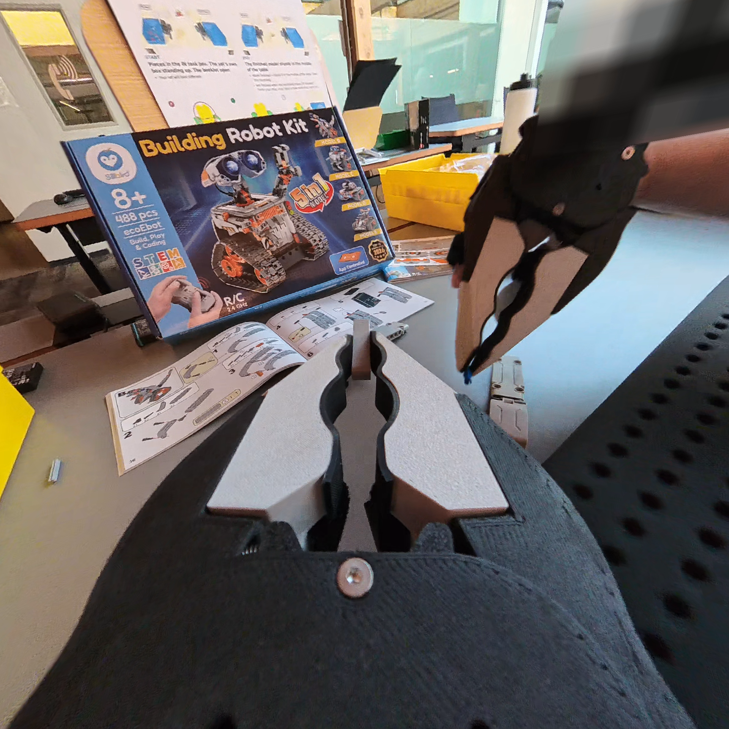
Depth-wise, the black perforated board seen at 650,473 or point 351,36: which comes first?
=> Looks like the black perforated board seen at 650,473.
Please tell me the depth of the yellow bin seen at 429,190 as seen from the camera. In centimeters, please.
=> Around 60.9cm.
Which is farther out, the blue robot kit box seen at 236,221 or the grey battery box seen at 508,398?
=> The blue robot kit box, it's more distant.
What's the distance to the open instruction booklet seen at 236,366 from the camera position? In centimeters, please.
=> It's roughly 31.2cm from the lens.
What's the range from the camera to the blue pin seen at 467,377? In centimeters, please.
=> Roughly 22.2cm from the viewpoint.
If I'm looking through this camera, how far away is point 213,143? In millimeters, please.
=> Roughly 365mm.
